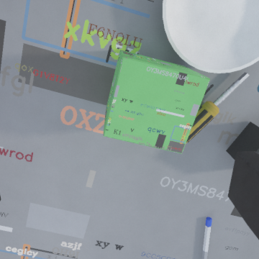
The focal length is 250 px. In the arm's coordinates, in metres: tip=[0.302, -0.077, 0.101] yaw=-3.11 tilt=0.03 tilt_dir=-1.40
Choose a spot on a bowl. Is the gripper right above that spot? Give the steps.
Bowl: at (225, 31)
Spot straight below the gripper: (114, 112)
Gap right in the image ≈ 0.108 m
Gap up in the image ≈ 0.058 m
Image right, in the arm's axes = (cos(yaw), sin(yaw)) = (cos(-3.11), sin(-3.11)) = (-1.000, -0.032)
Image up, in the arm's axes = (-sin(yaw), cos(yaw)) = (0.032, -1.000)
Move = gap right × image right + gap up × image up = 0.108 × (-1.000, -0.032) + 0.058 × (0.032, -1.000) = (-0.106, -0.061) m
Target = tip + move = (0.302, -0.077) + (-0.106, -0.061) = (0.196, -0.138) m
Distance to move = √((-0.106)² + (-0.061)²) = 0.122 m
Lined up (within 0.02 m)? 0.122 ≥ 0.02, so no
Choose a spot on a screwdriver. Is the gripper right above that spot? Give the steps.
Screwdriver: at (212, 108)
Spot straight below the gripper: (114, 112)
Gap right in the image ≈ 0.100 m
Gap up in the image ≈ -0.016 m
Image right, in the arm's axes = (cos(yaw), sin(yaw)) = (cos(-3.11), sin(-3.11)) = (-1.000, -0.032)
Image up, in the arm's axes = (-sin(yaw), cos(yaw)) = (0.032, -1.000)
Move = gap right × image right + gap up × image up = 0.100 × (-1.000, -0.032) + (-0.016) × (0.032, -1.000) = (-0.101, 0.013) m
Target = tip + move = (0.302, -0.077) + (-0.101, 0.013) = (0.201, -0.064) m
Distance to move = √((-0.101)² + 0.013²) = 0.102 m
Lined up (within 0.02 m)? 0.102 ≥ 0.02, so no
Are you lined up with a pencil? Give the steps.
Pencil: at (206, 237)
Spot straight below the gripper: (114, 112)
Gap right in the image ≈ 0.119 m
Gap up in the image ≈ -0.196 m
Image right, in the arm's axes = (cos(yaw), sin(yaw)) = (cos(-3.11), sin(-3.11)) = (-1.000, -0.032)
Image up, in the arm's axes = (-sin(yaw), cos(yaw)) = (0.032, -1.000)
Move = gap right × image right + gap up × image up = 0.119 × (-1.000, -0.032) + (-0.196) × (0.032, -1.000) = (-0.125, 0.192) m
Target = tip + move = (0.302, -0.077) + (-0.125, 0.192) = (0.177, 0.115) m
Distance to move = √((-0.125)² + 0.192²) = 0.229 m
Lined up (within 0.02 m)? 0.229 ≥ 0.02, so no
